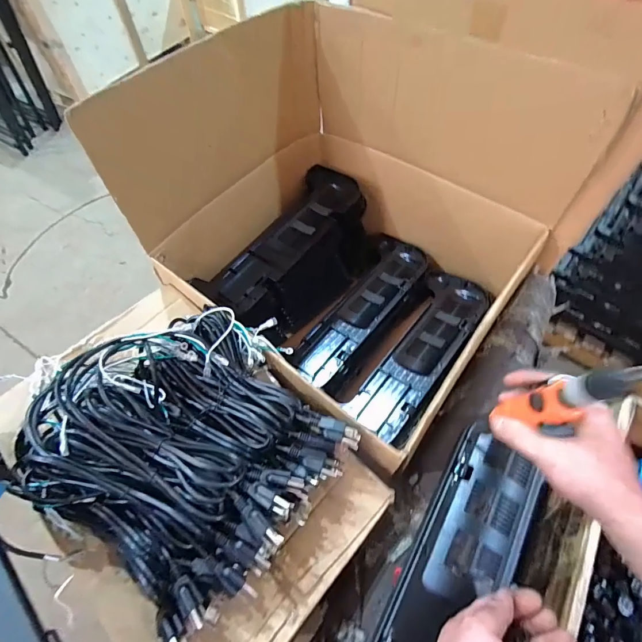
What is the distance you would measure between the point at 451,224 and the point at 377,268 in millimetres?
201

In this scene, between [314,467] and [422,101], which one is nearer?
[314,467]

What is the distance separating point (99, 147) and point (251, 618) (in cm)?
65.5

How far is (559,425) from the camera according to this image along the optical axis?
36.6 centimetres

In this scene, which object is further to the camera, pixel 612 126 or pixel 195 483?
pixel 612 126

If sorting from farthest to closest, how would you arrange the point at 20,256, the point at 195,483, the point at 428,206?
the point at 20,256 → the point at 428,206 → the point at 195,483

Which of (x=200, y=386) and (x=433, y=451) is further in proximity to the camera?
(x=433, y=451)

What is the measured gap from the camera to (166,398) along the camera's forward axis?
1.776ft

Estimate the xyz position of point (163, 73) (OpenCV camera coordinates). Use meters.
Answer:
(-0.242, -0.379, 0.577)

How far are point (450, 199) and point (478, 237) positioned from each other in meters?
0.108

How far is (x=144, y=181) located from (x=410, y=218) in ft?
2.019

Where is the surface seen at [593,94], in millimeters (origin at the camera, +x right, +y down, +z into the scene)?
(404, -336, 559)

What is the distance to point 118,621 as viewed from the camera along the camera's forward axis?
46.1 centimetres

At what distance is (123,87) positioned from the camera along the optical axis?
0.534 meters

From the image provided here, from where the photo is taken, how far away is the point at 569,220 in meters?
0.704

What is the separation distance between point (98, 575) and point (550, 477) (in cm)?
54.4

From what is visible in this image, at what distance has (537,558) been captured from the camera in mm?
641

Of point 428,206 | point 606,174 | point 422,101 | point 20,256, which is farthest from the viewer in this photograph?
point 20,256

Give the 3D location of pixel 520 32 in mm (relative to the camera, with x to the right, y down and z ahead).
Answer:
(306, -441, 576)

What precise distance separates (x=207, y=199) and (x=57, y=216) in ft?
6.178

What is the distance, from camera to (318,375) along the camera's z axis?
791 mm

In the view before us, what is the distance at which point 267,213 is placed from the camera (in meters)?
0.921

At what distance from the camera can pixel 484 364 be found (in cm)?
68.7
